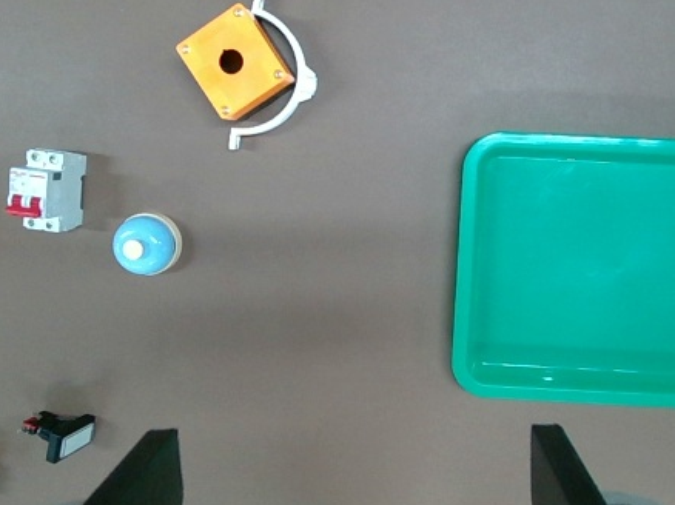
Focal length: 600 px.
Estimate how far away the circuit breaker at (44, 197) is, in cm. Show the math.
True size ≈ 7.6 cm
Edge pixels: (43, 229), (48, 150)
Size in pixels = √((48 - 43)² + (229 - 150)²) = 79 px
Depth = focal length × true size / size in pixels = 600 × 7.6 / 79 = 57.7 cm
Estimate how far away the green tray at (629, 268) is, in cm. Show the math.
True size ≈ 26.1 cm
Edge pixels: (627, 403), (640, 138)
Size in pixels = √((640 - 627)² + (403 - 138)²) = 265 px
Depth = focal length × true size / size in pixels = 600 × 26.1 / 265 = 59.1 cm
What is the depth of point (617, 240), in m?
0.59
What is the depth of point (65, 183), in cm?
57.5
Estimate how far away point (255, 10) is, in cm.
56.2
